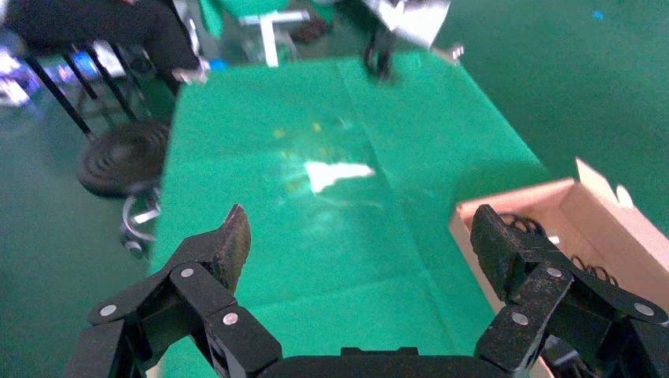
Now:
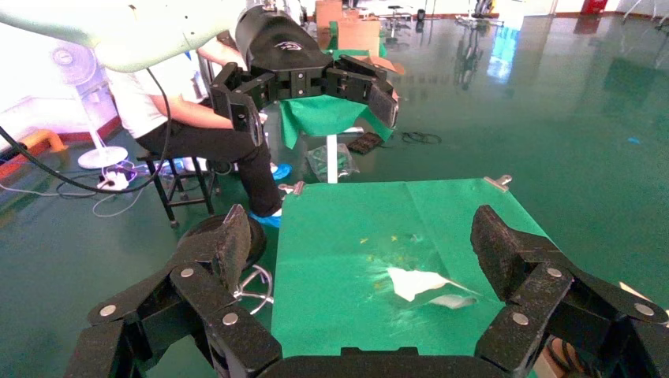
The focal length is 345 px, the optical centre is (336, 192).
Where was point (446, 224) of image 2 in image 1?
[383, 106]
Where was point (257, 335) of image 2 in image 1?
on the gripper
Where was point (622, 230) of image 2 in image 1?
[575, 109]
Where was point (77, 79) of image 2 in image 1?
out of view
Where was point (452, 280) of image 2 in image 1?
[384, 173]
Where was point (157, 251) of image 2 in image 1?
[77, 171]
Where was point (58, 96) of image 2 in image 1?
out of view
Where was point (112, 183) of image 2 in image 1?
[5, 96]
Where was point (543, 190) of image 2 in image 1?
[501, 72]
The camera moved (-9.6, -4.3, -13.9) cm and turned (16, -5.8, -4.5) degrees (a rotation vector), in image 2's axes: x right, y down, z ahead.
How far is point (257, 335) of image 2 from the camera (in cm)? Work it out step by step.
Same point in image 1: it moves with the camera, so can't triangulate
Estimated depth ≈ 7.6 cm
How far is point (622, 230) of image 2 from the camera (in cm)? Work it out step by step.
Same point in image 1: (575, 109)
Lens distortion: small
With the camera's turn undone = (575, 109) rotated by (-16, 5.8, 4.5) degrees = (627, 226)
Parallax in x = 627 − 622 = 5 px, too small to triangulate
Estimated depth ≈ 182.5 cm
